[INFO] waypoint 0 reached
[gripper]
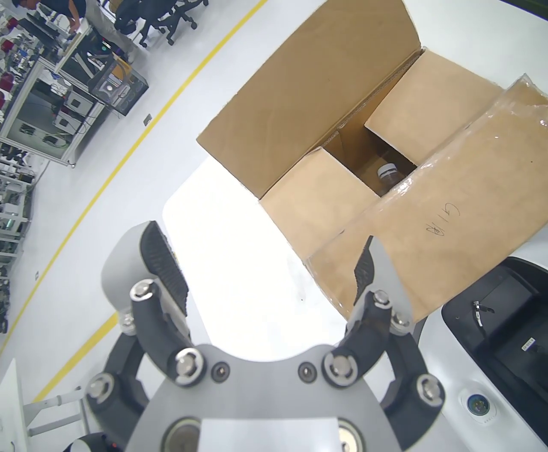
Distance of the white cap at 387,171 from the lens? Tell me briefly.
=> 35.5 cm.
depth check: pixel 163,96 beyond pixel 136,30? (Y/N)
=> N
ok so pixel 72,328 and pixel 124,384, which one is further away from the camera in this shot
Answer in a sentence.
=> That's pixel 72,328.
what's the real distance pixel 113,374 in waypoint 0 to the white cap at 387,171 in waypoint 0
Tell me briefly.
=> About 42.0 cm, straight-line.
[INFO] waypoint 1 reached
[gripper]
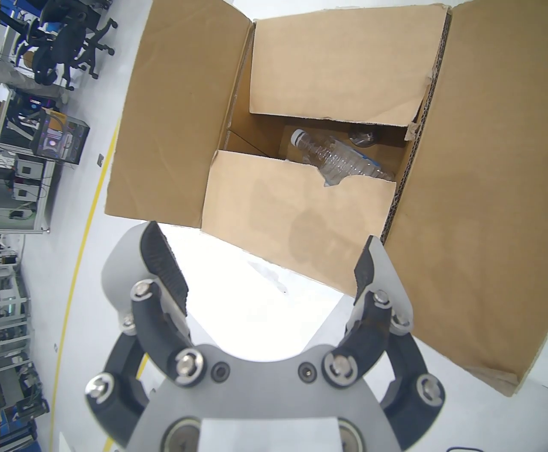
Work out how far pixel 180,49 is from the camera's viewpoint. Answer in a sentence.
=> It's 22.9 cm away.
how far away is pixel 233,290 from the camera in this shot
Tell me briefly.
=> Roughly 47.6 cm.
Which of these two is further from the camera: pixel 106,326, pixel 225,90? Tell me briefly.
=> Looks like pixel 106,326.
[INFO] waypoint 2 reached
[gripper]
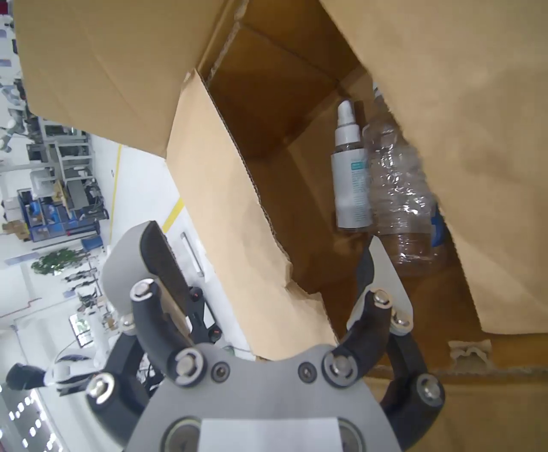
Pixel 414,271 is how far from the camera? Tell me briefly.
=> Maybe 18.3 cm.
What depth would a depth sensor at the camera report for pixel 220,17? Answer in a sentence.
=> The depth is 12.3 cm.
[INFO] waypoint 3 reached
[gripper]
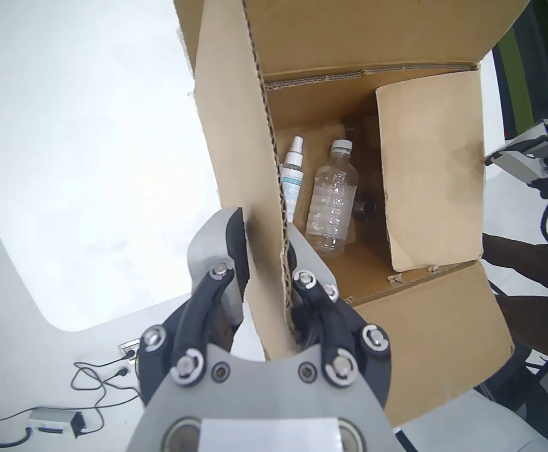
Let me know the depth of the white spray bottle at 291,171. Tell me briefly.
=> Around 26.9 cm.
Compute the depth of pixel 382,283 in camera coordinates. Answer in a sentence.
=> It's 24.2 cm away.
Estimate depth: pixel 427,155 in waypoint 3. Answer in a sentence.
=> Its depth is about 22.6 cm.
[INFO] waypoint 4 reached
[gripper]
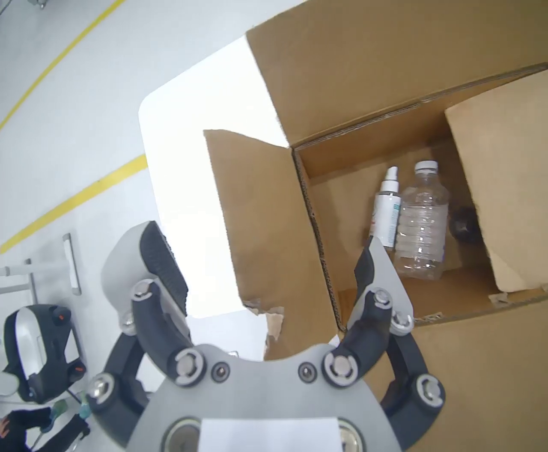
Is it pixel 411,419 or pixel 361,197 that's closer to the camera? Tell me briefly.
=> Pixel 411,419, I think.
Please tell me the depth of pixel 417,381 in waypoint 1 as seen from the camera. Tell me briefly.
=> Looks like 6.1 cm.
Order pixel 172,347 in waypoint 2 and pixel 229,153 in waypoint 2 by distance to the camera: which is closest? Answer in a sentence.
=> Pixel 172,347 in waypoint 2 is closer.
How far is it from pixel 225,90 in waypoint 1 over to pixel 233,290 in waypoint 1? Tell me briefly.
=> About 39.1 cm, straight-line.
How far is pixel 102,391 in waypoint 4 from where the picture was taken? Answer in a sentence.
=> I'd say 5.9 cm.
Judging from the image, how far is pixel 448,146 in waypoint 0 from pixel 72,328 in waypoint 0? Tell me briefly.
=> ~295.2 cm
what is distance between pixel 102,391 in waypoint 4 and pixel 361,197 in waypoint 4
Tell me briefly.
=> Somewhere around 38.8 cm.
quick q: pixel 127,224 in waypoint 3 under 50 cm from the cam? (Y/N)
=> Y
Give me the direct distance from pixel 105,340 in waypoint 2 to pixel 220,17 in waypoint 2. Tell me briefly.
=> Around 205.1 cm, point to point.
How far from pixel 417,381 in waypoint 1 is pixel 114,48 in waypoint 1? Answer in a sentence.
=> It comes to 322.6 cm.
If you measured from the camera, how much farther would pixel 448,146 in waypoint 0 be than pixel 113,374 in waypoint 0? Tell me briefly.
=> Roughly 14.7 cm.
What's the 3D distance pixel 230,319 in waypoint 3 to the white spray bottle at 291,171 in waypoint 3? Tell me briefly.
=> Roughly 21.7 cm.
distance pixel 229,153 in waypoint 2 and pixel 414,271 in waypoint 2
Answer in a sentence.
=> I get 19.1 cm.
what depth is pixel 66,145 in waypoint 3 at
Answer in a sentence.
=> The camera is 28.2 cm from pixel 66,145 in waypoint 3.
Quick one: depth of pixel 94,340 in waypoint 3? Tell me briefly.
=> Approximately 90.9 cm.
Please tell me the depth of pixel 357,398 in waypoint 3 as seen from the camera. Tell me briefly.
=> About 5.1 cm from the camera.
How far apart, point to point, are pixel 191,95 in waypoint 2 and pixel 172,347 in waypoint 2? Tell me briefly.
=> Estimated: 17.0 cm.
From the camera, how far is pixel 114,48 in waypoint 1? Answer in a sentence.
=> The camera is 199.4 cm from pixel 114,48 in waypoint 1.
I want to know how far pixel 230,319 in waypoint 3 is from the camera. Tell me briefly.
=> About 9.3 cm.
